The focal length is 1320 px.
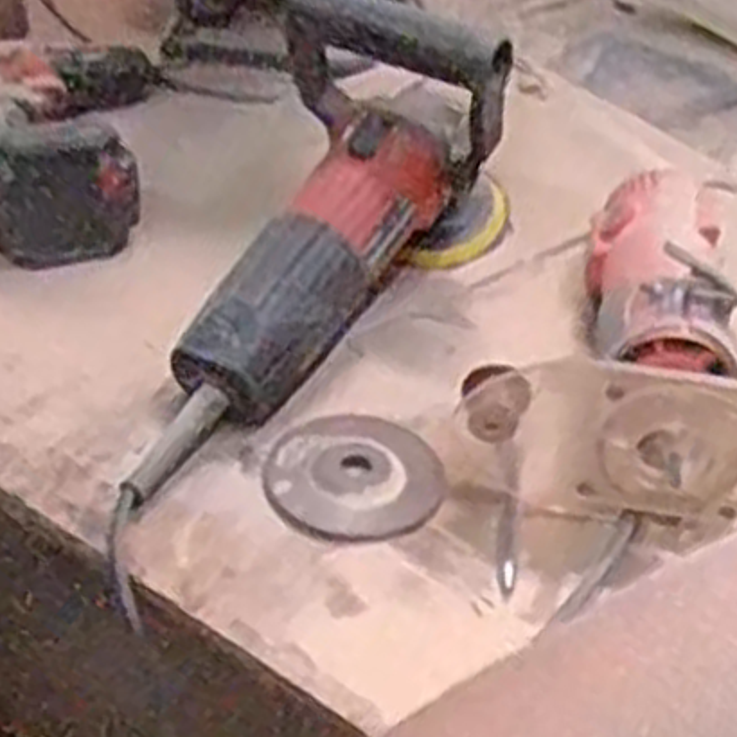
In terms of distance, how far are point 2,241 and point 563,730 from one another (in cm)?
59.2

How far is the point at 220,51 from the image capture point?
95.1 centimetres

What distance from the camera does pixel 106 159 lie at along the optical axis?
760mm

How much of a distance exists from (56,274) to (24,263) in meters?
0.019

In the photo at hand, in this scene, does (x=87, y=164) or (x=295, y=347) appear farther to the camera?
(x=87, y=164)

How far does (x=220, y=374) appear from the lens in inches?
25.23

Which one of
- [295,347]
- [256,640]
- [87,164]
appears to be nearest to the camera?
[256,640]

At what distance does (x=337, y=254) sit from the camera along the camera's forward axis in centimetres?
67.8

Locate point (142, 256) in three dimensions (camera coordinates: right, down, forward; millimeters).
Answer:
(-132, -65, 775)

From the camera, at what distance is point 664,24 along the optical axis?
103.7 cm

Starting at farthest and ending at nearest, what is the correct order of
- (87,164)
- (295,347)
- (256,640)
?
(87,164) → (295,347) → (256,640)

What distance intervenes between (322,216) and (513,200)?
174 millimetres

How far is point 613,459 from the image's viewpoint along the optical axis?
62.0 centimetres

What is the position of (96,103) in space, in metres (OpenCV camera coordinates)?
(-0.186, -0.180, 0.915)

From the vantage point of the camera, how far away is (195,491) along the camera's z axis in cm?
63.3

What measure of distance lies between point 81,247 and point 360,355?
17.8 centimetres

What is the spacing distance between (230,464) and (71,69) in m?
0.365

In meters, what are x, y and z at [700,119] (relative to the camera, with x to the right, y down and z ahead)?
(0.236, -0.176, 0.961)

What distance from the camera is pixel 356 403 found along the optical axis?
694 millimetres

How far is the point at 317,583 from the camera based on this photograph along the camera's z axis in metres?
0.600

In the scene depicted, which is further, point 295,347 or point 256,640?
point 295,347

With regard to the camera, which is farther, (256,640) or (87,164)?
(87,164)

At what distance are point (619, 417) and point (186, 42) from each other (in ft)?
1.566
